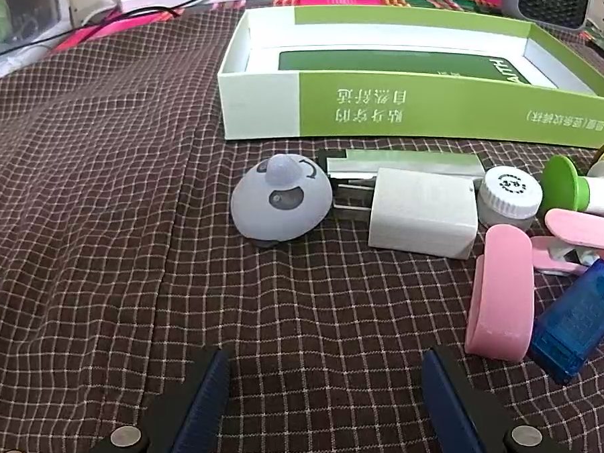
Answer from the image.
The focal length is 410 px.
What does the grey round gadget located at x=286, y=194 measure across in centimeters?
4 centimetres
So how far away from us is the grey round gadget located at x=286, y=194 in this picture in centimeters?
15 centimetres
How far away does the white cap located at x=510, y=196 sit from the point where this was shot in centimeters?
15 centimetres
